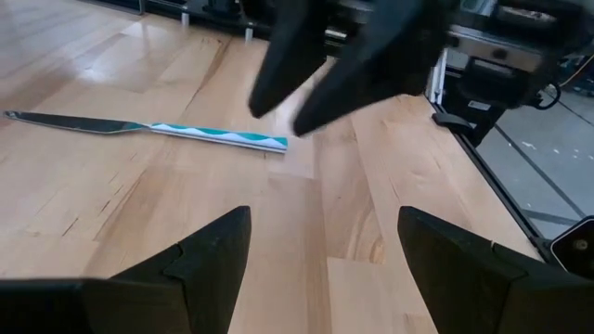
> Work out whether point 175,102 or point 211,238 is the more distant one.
point 175,102
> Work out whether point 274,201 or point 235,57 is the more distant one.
point 235,57
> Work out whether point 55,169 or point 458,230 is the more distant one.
point 55,169
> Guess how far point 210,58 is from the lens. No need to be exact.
41 cm
